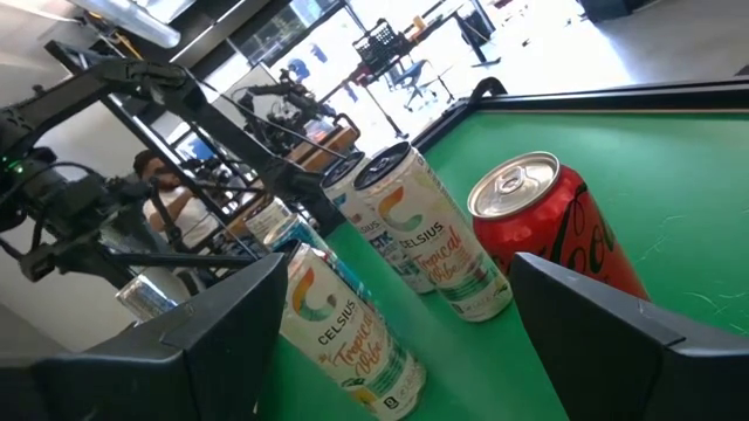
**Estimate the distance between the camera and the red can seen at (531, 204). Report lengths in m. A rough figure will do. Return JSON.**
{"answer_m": 0.20}

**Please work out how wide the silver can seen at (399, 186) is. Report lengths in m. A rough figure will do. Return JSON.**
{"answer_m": 0.05}

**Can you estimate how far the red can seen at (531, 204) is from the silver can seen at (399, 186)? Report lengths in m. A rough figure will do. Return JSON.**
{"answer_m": 0.10}

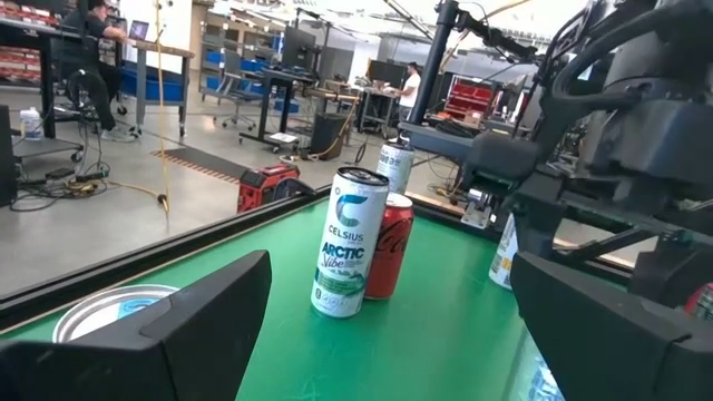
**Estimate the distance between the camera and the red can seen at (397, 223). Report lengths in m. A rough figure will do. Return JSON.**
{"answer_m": 0.40}

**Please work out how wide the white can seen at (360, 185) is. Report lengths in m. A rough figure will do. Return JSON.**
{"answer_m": 0.05}

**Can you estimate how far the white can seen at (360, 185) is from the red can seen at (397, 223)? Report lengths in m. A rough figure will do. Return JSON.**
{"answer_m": 0.09}

